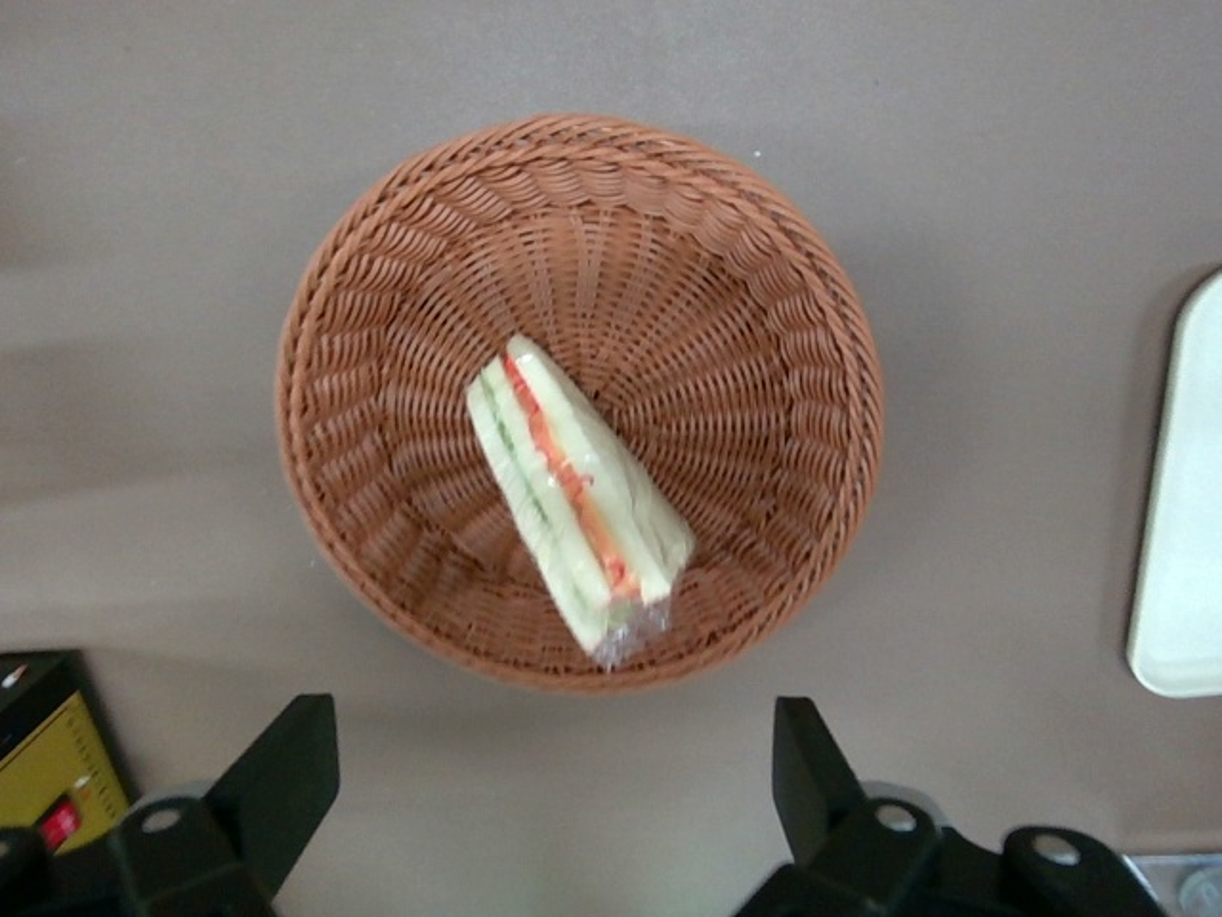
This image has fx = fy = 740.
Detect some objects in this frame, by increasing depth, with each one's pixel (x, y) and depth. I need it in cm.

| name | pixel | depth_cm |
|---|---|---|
| wrapped sandwich | [610, 551] | 31.6 |
| brown wicker basket | [701, 312] | 37.2 |
| white plastic tray | [1175, 648] | 45.4 |
| yellow black box | [63, 774] | 46.0 |

